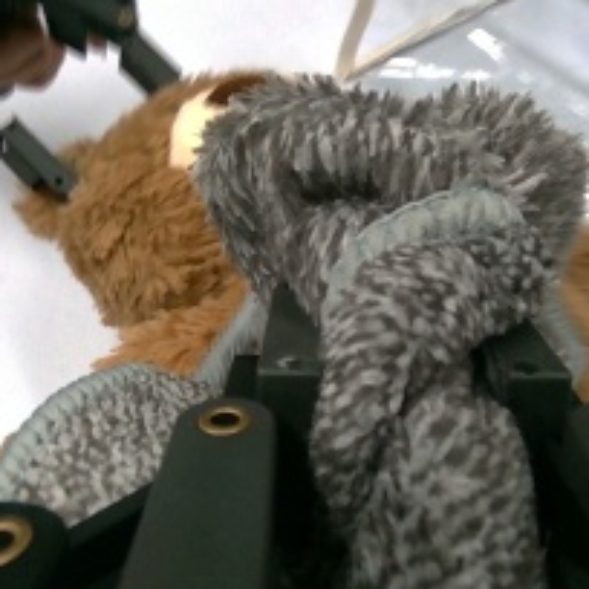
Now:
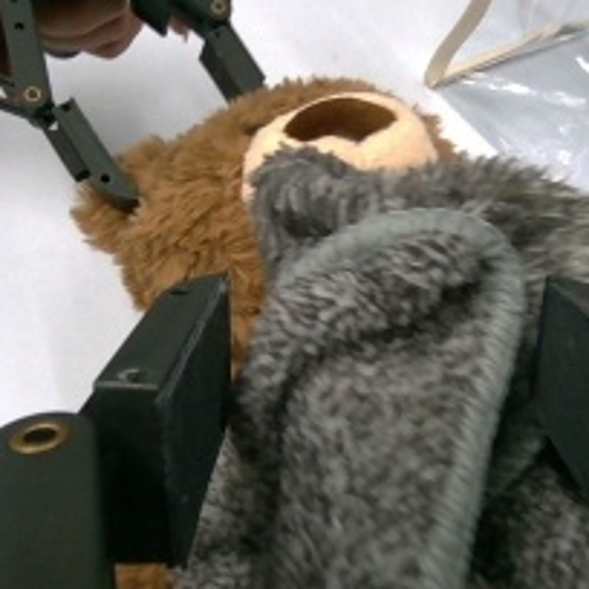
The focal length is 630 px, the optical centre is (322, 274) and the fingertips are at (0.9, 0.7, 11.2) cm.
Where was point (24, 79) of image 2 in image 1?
out of view
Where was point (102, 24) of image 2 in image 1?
[28, 57]
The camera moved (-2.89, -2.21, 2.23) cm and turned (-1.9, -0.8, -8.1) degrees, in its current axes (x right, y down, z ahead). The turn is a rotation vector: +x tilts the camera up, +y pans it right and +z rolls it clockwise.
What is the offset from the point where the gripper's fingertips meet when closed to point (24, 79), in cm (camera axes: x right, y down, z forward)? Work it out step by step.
In image 1: out of view, so can't triangulate
Depth: about 20.6 cm
Right of the camera = (x - centre x) * depth / focal length = (24 - 322) * 20.6 / 630 = -9.7 cm
Down from the camera = (y - centre y) * depth / focal length = (79 - 274) * 20.6 / 630 = -6.4 cm
From the fingertips = (right, down, depth) - fingertips = (-9.7, -6.4, 20.6) - (0.9, 0.7, 11.2) = (-10.6, -7.1, 9.4) cm
Between the fingers? no
